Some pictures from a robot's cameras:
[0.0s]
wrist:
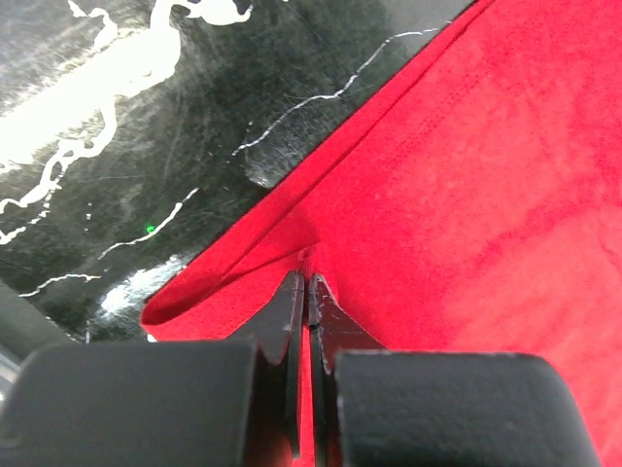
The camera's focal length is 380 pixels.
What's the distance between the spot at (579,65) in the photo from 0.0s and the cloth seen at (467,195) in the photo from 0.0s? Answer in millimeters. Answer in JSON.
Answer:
{"answer_mm": 94}
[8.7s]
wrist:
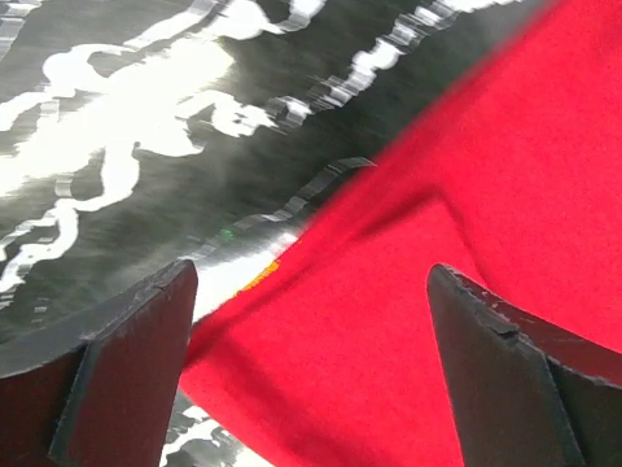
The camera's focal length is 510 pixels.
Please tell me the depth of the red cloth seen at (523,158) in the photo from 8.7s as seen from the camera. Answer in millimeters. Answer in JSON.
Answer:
{"answer_mm": 241}
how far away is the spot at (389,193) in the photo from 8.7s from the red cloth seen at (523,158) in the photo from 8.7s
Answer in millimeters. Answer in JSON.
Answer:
{"answer_mm": 68}
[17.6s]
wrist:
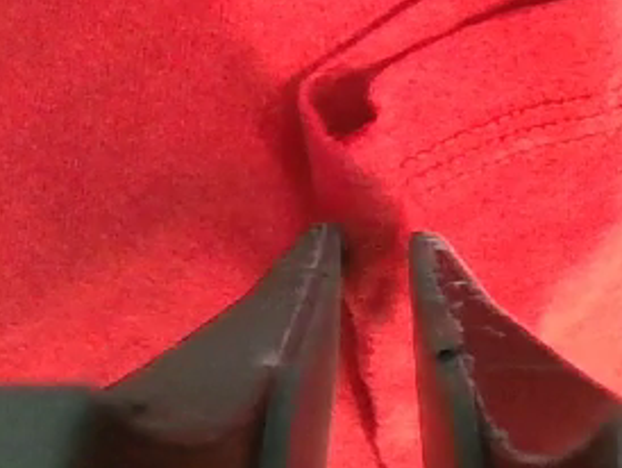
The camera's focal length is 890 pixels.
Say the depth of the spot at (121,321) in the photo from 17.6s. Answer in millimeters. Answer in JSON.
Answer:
{"answer_mm": 148}
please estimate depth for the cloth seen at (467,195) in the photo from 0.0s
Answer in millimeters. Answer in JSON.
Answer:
{"answer_mm": 214}
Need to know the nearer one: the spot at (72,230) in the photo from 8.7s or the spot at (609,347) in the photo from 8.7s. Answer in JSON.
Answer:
{"answer": "spot at (72,230) in the photo from 8.7s"}
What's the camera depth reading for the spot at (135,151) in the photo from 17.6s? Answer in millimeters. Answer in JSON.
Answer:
{"answer_mm": 137}
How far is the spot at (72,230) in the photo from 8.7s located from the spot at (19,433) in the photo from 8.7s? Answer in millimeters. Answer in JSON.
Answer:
{"answer_mm": 186}
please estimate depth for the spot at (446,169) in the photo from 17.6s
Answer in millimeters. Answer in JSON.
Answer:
{"answer_mm": 152}
